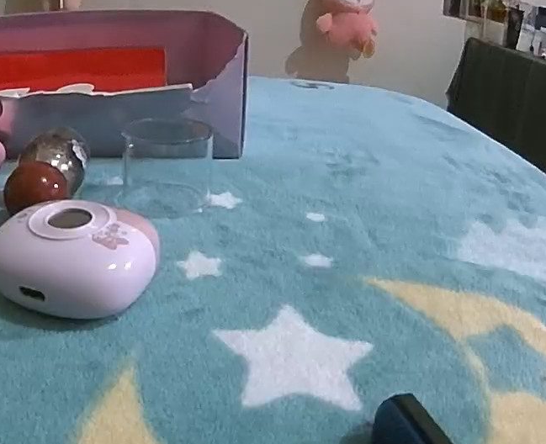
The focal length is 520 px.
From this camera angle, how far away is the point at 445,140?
0.376m

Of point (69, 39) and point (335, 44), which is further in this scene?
point (335, 44)

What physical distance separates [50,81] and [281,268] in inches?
13.25

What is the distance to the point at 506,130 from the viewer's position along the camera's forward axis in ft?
4.143

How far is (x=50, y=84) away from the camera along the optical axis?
16.02 inches

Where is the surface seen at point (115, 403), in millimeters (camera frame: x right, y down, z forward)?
(-36, 43, 113)

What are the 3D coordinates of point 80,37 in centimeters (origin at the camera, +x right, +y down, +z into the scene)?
(-16.5, -16.9, 41.9)

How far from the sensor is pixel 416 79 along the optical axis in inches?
58.33

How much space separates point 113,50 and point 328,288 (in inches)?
13.75

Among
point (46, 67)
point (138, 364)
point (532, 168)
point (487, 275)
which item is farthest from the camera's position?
point (46, 67)

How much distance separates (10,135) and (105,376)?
0.566ft

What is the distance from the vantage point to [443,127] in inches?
16.41

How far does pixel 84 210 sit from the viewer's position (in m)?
0.150

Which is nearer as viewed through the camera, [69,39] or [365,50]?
[69,39]

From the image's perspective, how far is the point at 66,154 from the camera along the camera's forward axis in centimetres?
20.2

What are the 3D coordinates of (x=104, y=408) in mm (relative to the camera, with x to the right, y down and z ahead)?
(-38, 44, 110)

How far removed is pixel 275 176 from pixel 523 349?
0.494 feet

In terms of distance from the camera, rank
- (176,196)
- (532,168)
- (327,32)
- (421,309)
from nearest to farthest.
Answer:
(421,309) → (176,196) → (532,168) → (327,32)

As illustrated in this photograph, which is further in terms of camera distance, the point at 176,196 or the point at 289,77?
the point at 289,77

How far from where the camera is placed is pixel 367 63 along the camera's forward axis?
4.695 ft

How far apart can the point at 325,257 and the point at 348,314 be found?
1.36 inches

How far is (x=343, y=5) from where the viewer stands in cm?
125.1

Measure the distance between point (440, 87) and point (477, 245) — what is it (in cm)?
142.7
